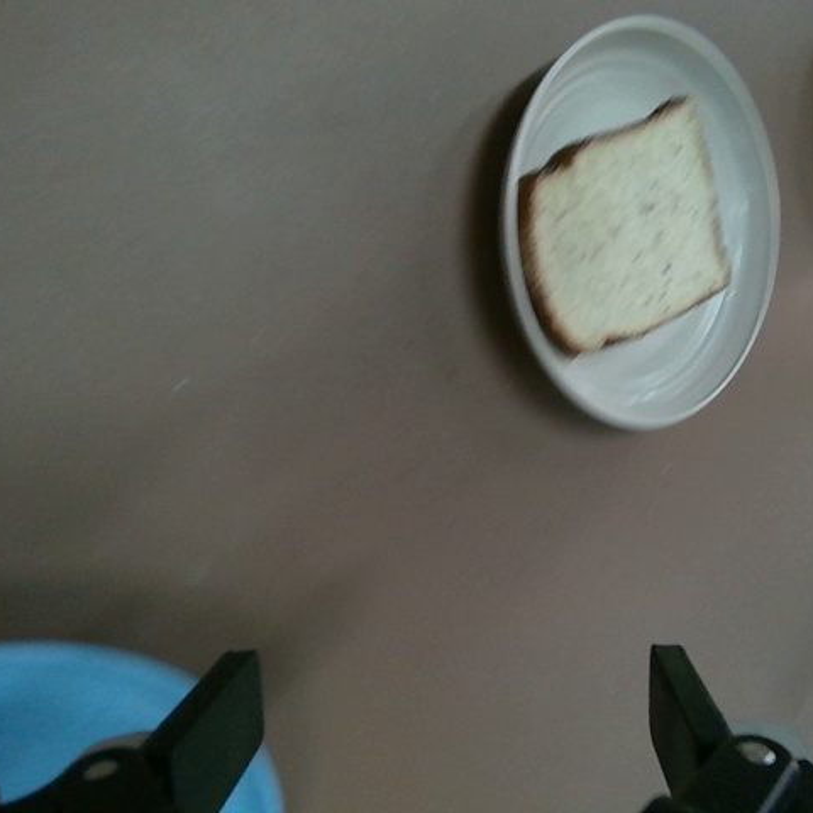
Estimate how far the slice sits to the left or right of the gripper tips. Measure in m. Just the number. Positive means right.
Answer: +0.073
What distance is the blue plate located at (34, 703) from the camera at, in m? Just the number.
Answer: 0.211
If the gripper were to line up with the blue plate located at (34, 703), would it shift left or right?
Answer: left
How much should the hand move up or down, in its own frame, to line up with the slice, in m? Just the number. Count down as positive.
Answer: -0.131
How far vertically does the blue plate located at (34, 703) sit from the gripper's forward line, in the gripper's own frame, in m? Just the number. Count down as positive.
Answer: +0.036
